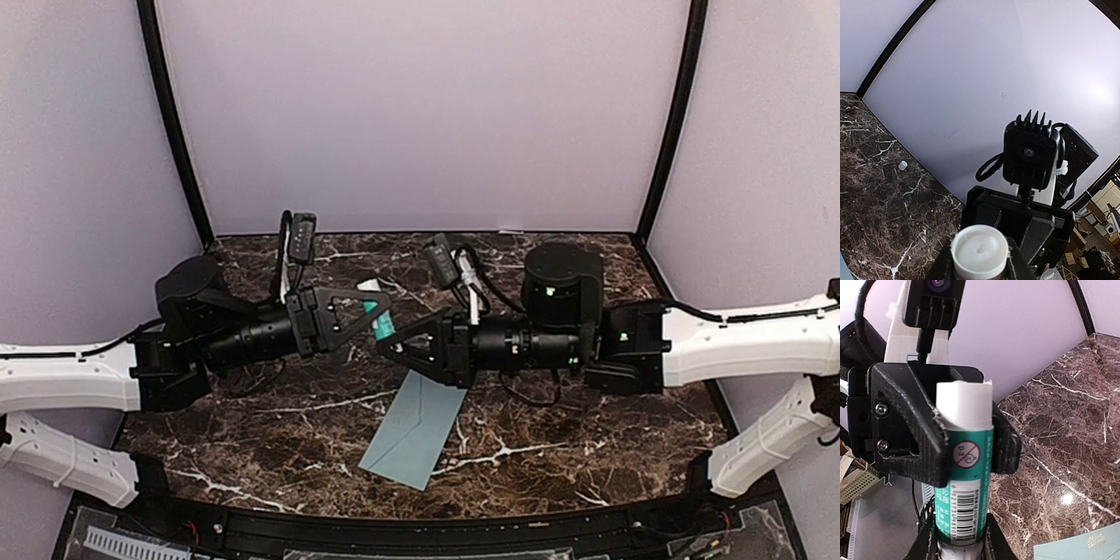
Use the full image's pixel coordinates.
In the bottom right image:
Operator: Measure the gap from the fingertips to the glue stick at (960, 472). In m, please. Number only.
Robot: 0.043
